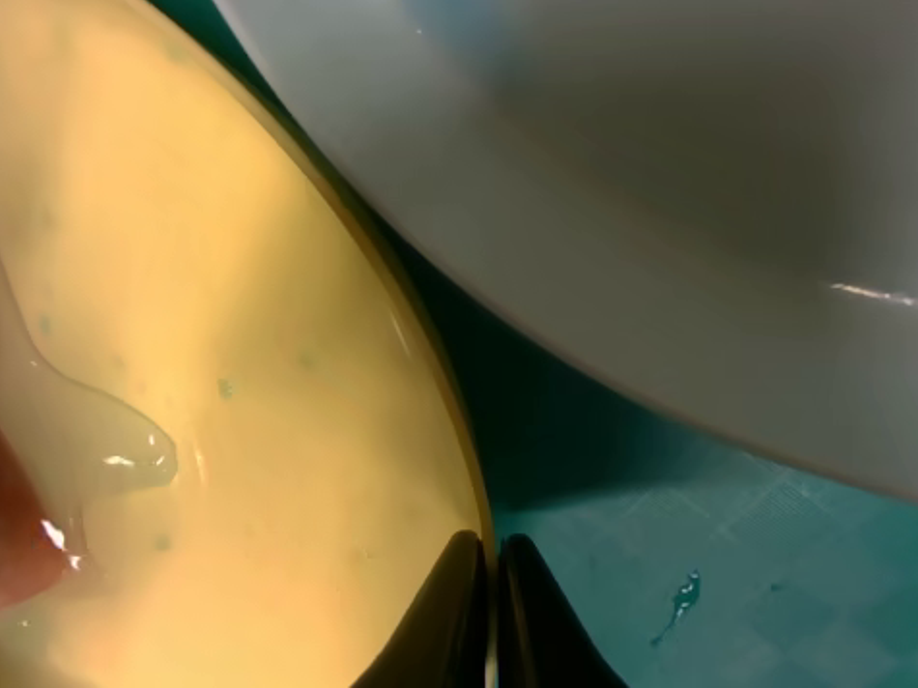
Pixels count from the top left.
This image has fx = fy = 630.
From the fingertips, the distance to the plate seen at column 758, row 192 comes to 6.5 centimeters.
